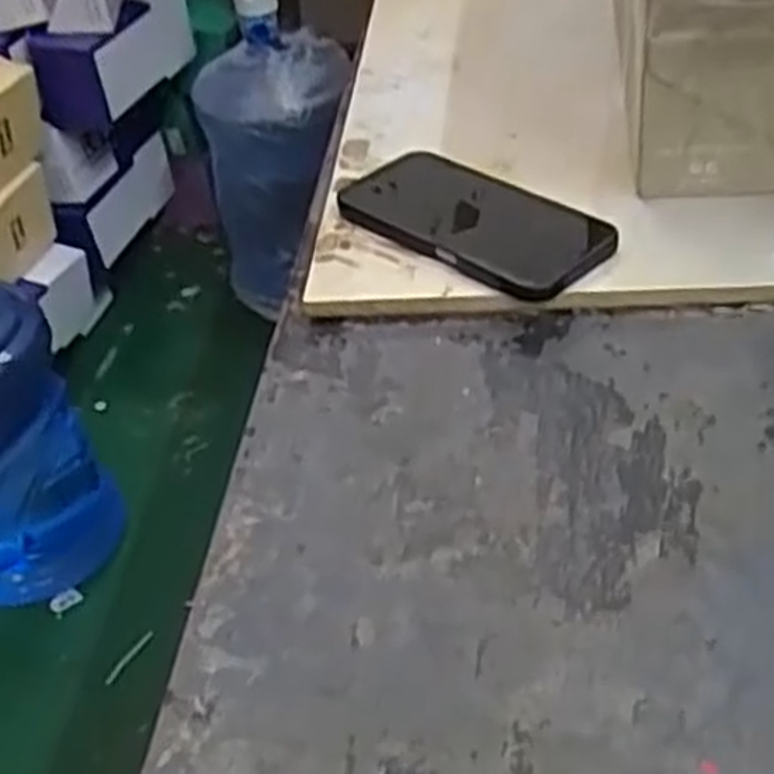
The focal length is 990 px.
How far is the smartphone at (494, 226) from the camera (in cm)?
59.2
